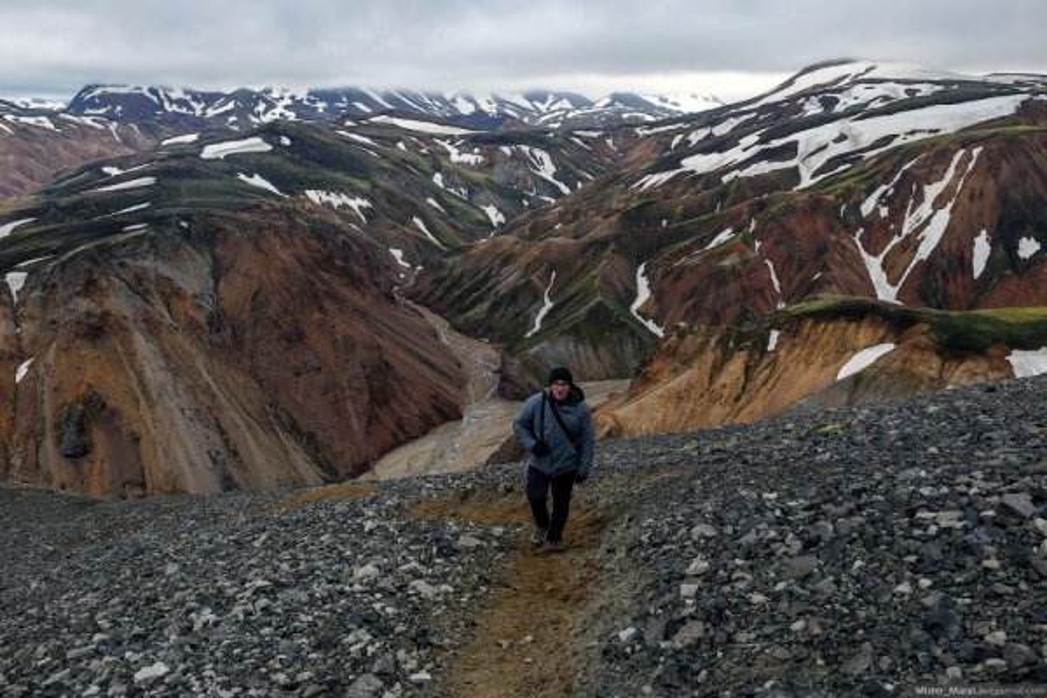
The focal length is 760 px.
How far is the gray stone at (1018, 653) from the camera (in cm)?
693.0
